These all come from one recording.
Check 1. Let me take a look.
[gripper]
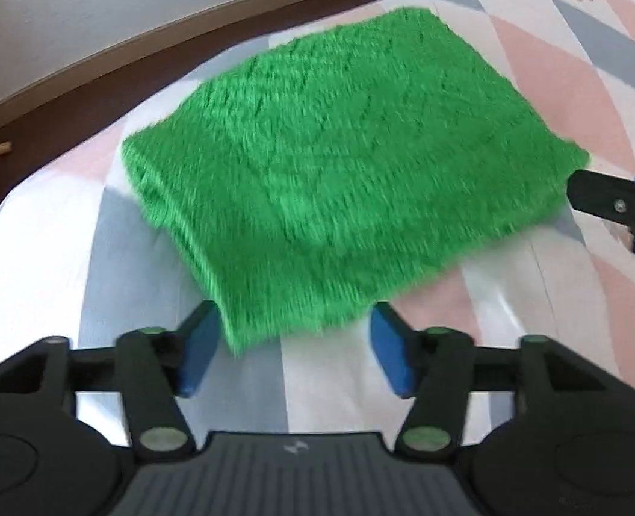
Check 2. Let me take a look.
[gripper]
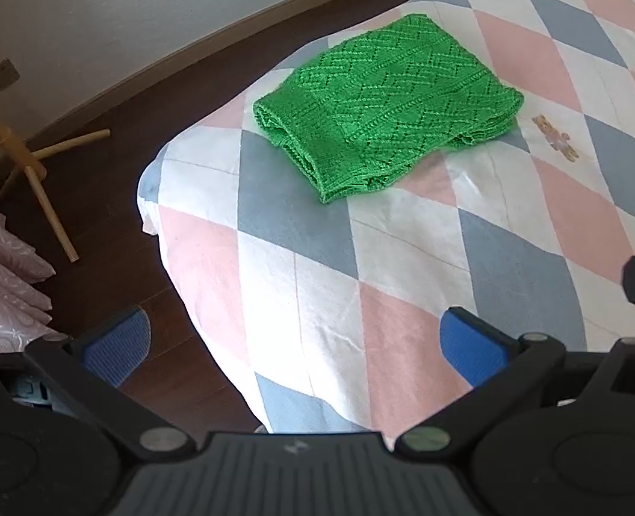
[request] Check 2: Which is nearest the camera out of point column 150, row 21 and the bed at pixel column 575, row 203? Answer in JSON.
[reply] {"result": "bed at pixel column 575, row 203"}
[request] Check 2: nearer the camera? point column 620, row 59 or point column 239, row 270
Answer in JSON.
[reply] {"result": "point column 239, row 270"}
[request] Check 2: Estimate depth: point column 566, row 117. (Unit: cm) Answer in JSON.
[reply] {"result_cm": 52.3}
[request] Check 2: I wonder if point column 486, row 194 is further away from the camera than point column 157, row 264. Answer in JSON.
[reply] {"result": false}
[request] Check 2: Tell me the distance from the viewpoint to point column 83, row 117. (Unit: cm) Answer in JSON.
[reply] {"result_cm": 126.6}
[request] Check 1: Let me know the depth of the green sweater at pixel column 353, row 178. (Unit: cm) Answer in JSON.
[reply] {"result_cm": 24.1}
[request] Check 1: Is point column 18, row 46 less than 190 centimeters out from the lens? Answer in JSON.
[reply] {"result": true}
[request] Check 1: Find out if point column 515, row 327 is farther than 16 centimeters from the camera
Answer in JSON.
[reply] {"result": true}
